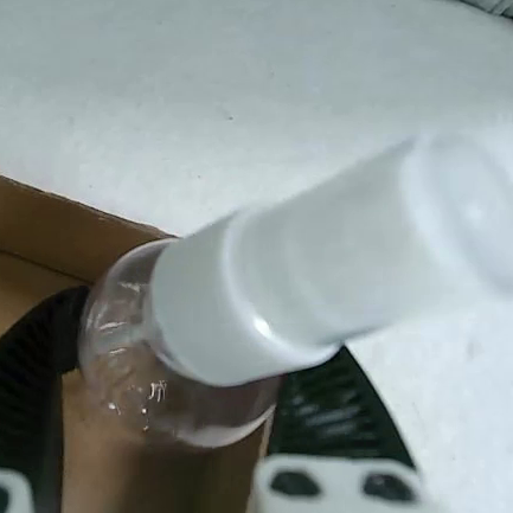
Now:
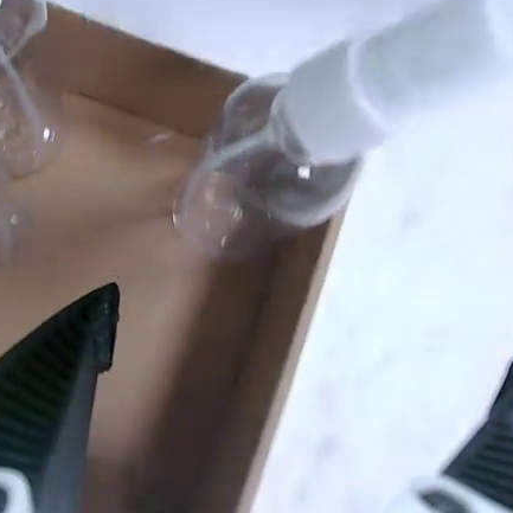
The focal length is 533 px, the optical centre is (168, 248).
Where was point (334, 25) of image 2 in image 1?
[257, 146]
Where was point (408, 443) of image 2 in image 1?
out of view
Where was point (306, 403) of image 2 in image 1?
out of view
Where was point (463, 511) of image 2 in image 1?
on the gripper
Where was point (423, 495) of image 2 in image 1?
on the gripper
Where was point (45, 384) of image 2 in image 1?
on the gripper
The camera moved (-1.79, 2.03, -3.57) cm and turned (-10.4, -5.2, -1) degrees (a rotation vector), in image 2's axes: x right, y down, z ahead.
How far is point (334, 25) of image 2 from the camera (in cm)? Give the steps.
Match in image 1: (257, 146)
Lens distortion: small
With the camera's turn undone = (257, 146) rotated by (10.4, 5.2, 1) degrees = (317, 40)
Parallax in x = 317 - 334 = -17 px
Pixels from centre = 317 - 168 = 149 px
Depth = (focal length * move right - pixels from centre * move ahead) / parallax = (533 * (-1.79) - 149 * (-3.57)) / (-17) = (-954.07 - (-531.93)) / (-17) = -422.14 / (-17) = 24.8 cm
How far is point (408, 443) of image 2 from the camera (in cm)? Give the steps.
Match in image 1: out of view, so can't triangulate
Depth by eye ~ 21.4 cm
